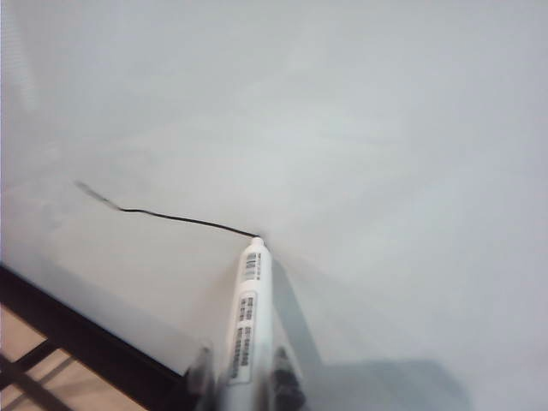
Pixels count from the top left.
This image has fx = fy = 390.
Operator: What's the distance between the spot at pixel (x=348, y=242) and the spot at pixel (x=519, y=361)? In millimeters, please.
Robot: 82 millimeters
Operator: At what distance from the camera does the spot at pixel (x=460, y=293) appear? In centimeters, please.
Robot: 15.8 centimeters
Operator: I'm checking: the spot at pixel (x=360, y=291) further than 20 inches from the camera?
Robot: No
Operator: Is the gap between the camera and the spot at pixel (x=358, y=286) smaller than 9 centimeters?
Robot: No
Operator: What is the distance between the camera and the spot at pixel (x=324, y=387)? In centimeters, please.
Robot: 22.8 centimeters
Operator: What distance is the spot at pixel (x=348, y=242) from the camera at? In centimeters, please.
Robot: 17.9 centimeters
